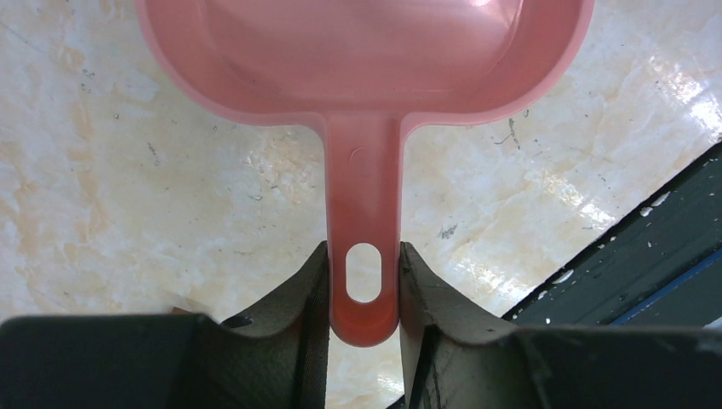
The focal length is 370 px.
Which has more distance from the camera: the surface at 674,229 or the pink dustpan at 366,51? The surface at 674,229
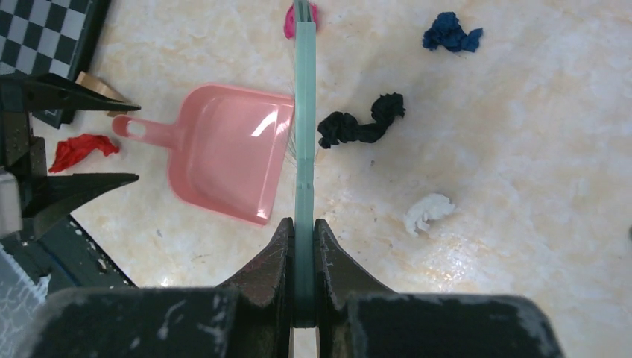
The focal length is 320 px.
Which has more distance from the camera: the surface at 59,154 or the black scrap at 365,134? The surface at 59,154
